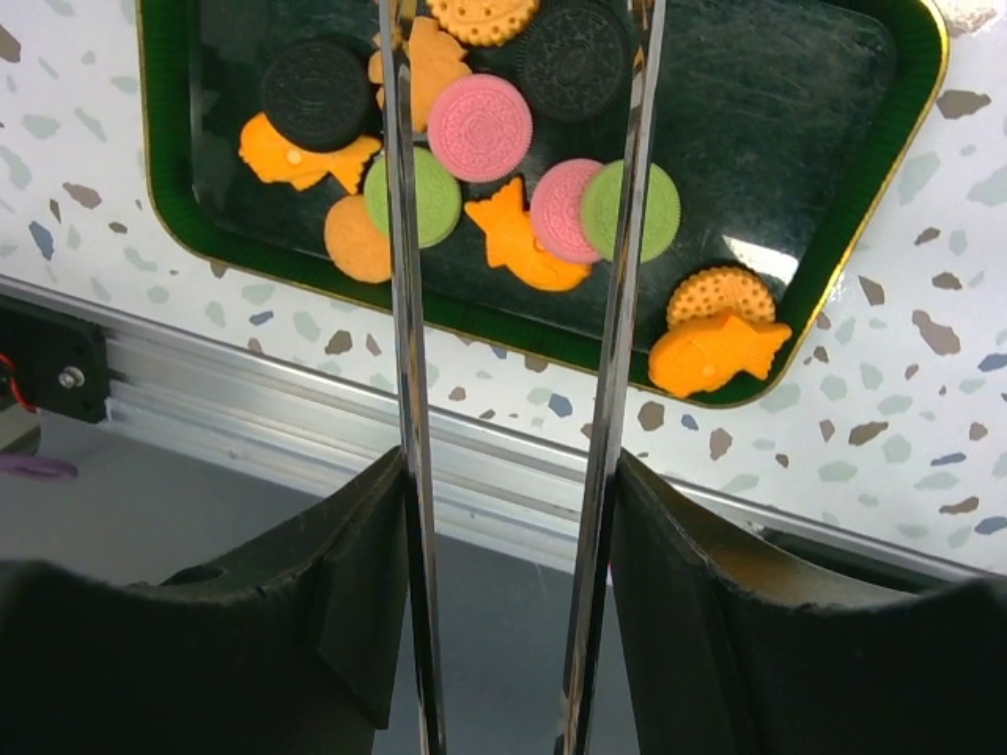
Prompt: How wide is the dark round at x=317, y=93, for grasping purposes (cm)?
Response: 4.4 cm.

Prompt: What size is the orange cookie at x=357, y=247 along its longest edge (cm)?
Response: 4.1 cm.

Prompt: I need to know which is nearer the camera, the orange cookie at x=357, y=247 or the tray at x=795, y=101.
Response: The tray.

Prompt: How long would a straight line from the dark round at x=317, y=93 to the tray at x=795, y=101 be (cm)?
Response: 19.7 cm.

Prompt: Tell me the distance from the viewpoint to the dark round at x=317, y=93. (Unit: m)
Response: 0.256 m.

